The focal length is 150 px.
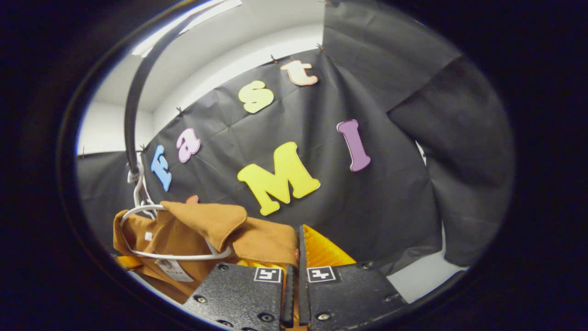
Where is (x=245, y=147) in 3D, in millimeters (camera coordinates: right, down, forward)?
(-272, -134, 763)

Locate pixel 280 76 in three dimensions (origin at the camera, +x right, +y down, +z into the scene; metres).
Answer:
(-0.101, -0.720, 0.819)

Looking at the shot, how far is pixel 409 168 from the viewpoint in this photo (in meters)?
0.665

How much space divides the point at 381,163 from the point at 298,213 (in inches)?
21.71

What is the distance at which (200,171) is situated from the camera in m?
0.760

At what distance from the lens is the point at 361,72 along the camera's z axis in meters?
0.646

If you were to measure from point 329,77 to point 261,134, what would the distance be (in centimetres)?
62.8

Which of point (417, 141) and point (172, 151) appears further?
point (172, 151)

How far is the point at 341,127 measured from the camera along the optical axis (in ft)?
2.404

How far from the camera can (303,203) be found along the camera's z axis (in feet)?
2.389

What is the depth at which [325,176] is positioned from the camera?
721 mm

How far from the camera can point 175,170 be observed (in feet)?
2.512

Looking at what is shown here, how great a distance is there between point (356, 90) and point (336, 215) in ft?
2.737

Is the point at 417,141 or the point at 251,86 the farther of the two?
the point at 251,86

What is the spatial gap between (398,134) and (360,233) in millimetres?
685

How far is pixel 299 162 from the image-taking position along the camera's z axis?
738 millimetres

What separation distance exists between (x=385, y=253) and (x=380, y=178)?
2.033ft

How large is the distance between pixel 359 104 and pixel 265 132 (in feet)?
1.893

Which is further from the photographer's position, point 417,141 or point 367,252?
point 367,252

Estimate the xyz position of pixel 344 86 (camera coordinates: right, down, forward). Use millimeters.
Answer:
(308, -589, 753)

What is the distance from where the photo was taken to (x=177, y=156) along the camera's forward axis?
2.555 ft
